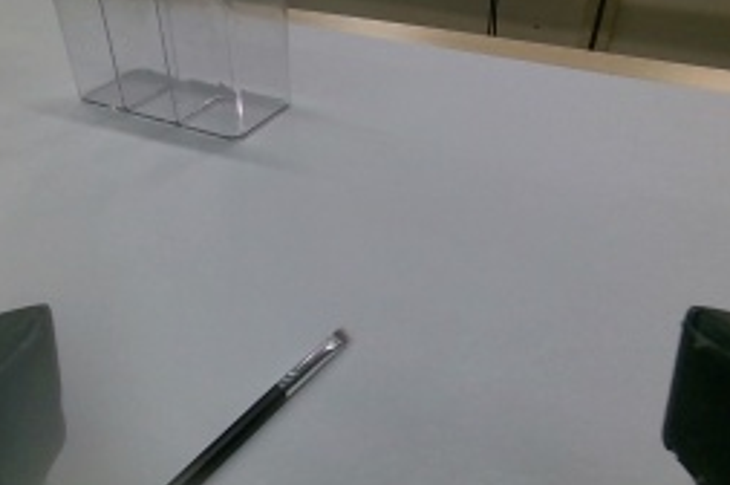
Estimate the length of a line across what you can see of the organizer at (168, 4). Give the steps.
Actual span: about 13.3 cm
Opposite edges: (64, 38), (287, 38)
Span in pixels = 287 - 64 = 223 px
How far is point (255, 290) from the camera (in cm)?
24.7
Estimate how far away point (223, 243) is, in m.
0.272
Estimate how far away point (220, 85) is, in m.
0.327
